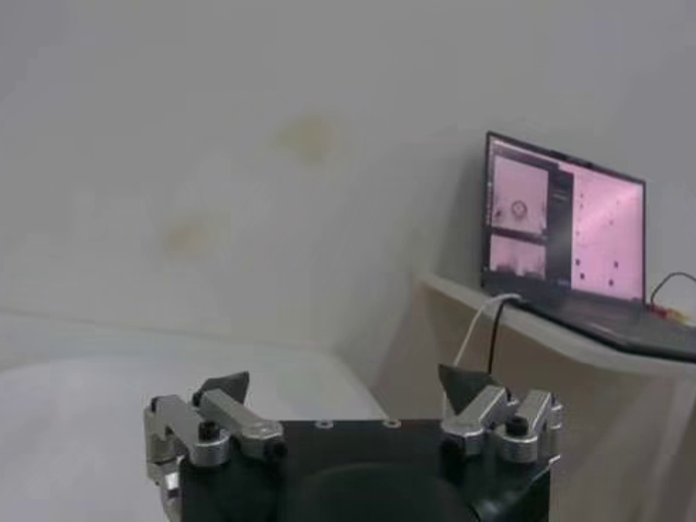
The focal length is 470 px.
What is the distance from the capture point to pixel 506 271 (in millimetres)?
741

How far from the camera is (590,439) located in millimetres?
973

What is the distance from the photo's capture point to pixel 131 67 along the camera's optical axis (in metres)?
0.609

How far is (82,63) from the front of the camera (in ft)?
1.935

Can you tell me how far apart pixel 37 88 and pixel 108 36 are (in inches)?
4.44

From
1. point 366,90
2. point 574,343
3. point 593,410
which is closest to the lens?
point 574,343

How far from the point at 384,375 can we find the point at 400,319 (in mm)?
101

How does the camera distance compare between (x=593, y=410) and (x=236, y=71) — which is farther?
(x=593, y=410)

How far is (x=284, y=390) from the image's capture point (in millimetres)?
571

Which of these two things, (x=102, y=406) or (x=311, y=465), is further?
(x=102, y=406)

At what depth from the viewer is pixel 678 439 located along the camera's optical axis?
42.09 inches

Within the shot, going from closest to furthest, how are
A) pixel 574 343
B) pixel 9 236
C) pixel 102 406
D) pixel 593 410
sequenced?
pixel 102 406 < pixel 574 343 < pixel 9 236 < pixel 593 410

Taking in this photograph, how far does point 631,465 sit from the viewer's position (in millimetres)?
1029

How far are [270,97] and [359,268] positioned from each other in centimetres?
29.7

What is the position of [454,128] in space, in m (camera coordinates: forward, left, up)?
(0.788, -0.175, 0.219)

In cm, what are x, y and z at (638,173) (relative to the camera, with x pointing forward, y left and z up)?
(94.0, -56.8, 17.0)

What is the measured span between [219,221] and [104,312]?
206mm

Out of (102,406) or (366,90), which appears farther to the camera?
(366,90)

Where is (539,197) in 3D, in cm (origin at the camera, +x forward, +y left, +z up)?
(79.7, -31.9, 10.5)

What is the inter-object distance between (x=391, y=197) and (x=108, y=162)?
42.4 cm

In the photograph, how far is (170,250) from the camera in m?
0.661

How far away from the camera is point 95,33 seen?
0.590 meters

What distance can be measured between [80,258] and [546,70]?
812 millimetres
